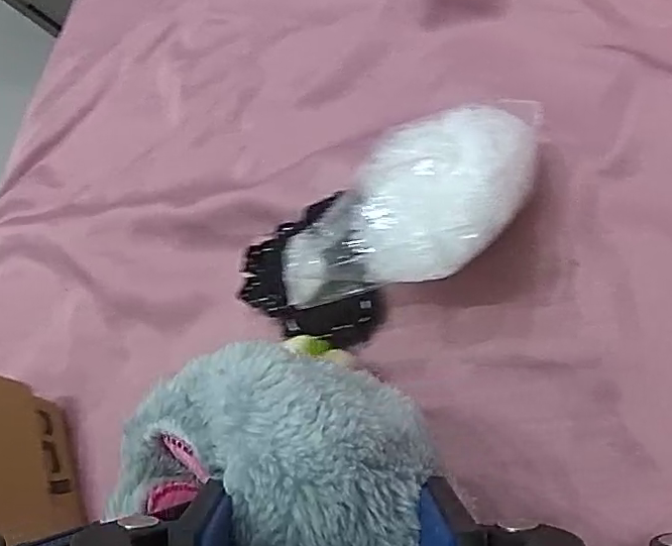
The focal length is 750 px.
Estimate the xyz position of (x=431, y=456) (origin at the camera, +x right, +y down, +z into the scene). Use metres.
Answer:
(0.018, 0.035, 0.142)

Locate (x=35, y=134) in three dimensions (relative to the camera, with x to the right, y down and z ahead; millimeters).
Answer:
(-220, -103, 518)

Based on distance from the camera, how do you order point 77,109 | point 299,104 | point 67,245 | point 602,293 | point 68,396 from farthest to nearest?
point 77,109
point 67,245
point 68,396
point 299,104
point 602,293

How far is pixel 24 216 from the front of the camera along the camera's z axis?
47.6cm

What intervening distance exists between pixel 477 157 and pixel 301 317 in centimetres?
9.8

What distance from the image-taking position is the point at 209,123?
380mm

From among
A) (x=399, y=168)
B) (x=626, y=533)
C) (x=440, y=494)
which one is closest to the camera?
(x=440, y=494)

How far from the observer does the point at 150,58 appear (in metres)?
0.455

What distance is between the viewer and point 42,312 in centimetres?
41.1

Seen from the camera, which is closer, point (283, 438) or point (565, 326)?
point (283, 438)

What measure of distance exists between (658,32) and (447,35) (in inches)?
3.69

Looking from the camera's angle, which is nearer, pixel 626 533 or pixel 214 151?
pixel 626 533

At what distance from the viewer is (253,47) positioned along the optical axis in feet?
1.269

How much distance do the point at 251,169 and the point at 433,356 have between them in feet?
0.470

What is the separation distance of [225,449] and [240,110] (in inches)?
10.08

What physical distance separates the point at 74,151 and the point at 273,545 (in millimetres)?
397

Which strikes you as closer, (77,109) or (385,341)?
(385,341)

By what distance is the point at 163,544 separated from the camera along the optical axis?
0.100 metres

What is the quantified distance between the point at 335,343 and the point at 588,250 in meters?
0.095

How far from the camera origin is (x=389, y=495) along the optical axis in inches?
5.18

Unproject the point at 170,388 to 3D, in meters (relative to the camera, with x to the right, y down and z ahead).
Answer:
(-0.035, 0.024, 0.157)

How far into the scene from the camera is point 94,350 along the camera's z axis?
365mm

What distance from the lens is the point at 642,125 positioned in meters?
0.220
